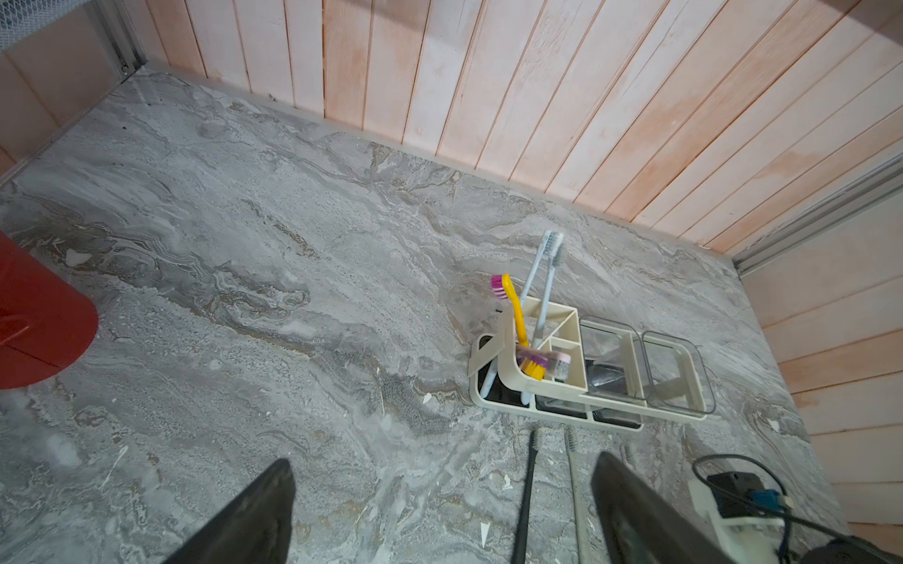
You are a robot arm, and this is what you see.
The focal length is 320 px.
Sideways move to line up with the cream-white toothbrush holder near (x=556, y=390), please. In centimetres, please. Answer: right by 10.4 cm
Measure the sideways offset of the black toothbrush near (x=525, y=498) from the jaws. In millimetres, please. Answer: right by 85 mm
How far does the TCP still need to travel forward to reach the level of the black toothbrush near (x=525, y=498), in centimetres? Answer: about 13.9 cm
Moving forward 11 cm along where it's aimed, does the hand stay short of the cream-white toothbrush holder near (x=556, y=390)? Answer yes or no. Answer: yes
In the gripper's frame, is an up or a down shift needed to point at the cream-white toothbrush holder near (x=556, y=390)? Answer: down
